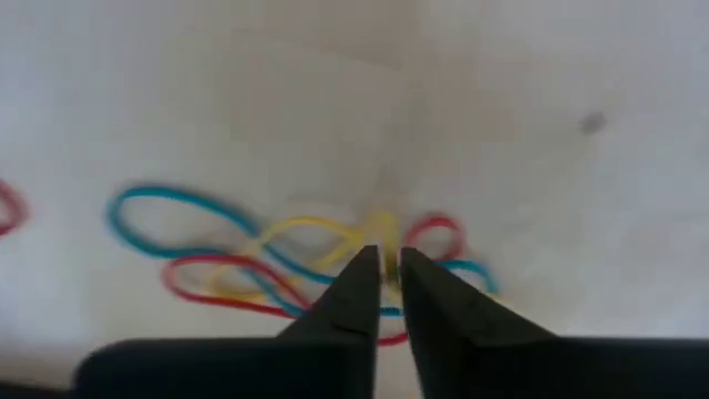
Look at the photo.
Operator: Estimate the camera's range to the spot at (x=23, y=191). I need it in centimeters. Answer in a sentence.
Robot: The range from the camera to the spot at (x=23, y=191) is 12.1 centimeters.
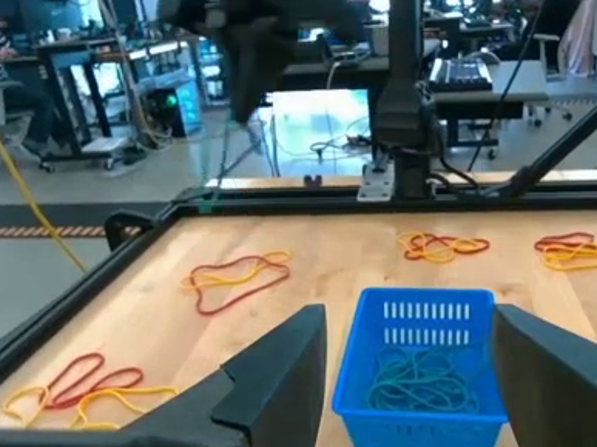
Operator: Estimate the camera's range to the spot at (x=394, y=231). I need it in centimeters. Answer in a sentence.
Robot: The range from the camera to the spot at (x=394, y=231) is 67.2 centimeters.
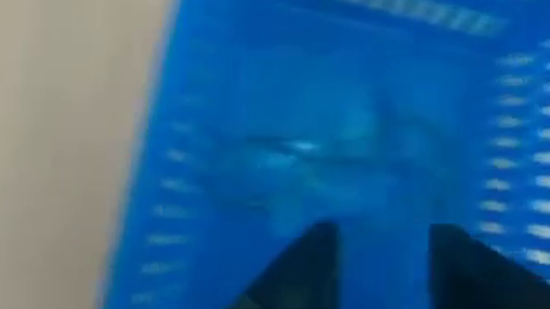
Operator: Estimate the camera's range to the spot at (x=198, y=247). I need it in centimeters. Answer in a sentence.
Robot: The range from the camera to the spot at (x=198, y=247) is 17.8 centimeters.
